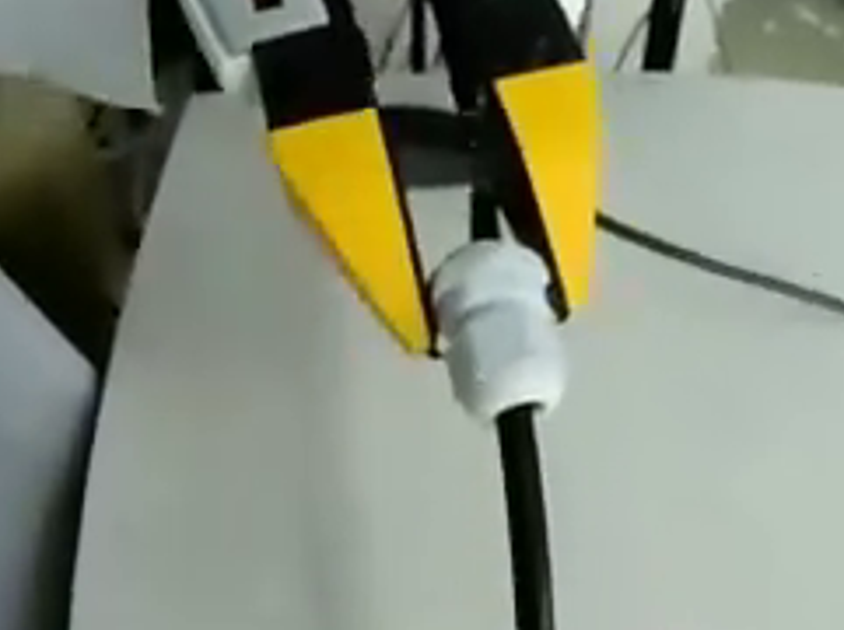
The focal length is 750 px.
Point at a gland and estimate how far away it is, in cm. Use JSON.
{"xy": [499, 327], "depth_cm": 12.3}
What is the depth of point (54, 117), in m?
0.49
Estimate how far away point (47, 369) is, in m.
0.27
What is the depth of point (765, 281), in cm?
37.5
